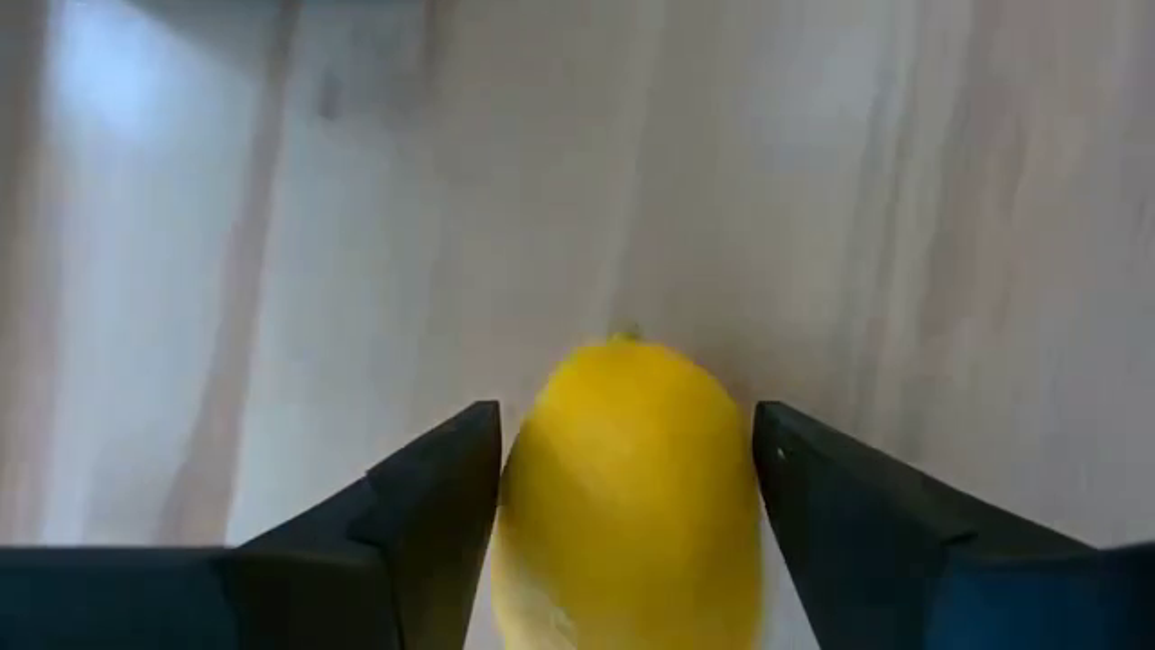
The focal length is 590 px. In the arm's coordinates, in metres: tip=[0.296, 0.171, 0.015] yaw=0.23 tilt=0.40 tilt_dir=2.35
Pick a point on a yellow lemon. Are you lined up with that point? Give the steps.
Yellow lemon: at (627, 558)
Going straight down, the gripper lands at: (635, 431)
Offset right in the picture ≈ 0.001 m
Offset up in the picture ≈ -0.017 m
Picture right, in the arm's axes = (cos(yaw), sin(yaw)) = (cos(0.23), sin(0.23)) = (0.974, 0.228)
Picture up, in the arm's axes = (-sin(yaw), cos(yaw)) = (-0.228, 0.974)
Move = offset right · picture right + offset up · picture up = 0.001 · (0.974, 0.228) + (-0.017) · (-0.228, 0.974) = (0.005, -0.016) m
Goal = tip + move = (0.296, 0.171) + (0.005, -0.016) = (0.301, 0.155) m
Distance to move = √(0.005² + (-0.016)²) = 0.017 m
Lined up (within 0.02 m)? 0.017 < 0.02, so yes
